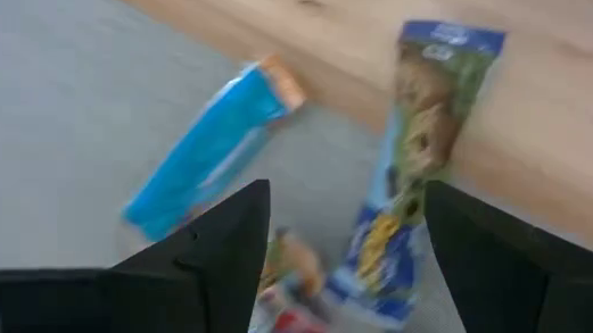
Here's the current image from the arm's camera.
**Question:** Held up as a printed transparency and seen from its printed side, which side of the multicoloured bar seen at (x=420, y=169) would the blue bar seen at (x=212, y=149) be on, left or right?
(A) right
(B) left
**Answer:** (B) left

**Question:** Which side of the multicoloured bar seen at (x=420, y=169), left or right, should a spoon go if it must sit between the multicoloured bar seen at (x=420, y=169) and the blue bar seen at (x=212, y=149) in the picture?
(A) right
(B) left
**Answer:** (B) left

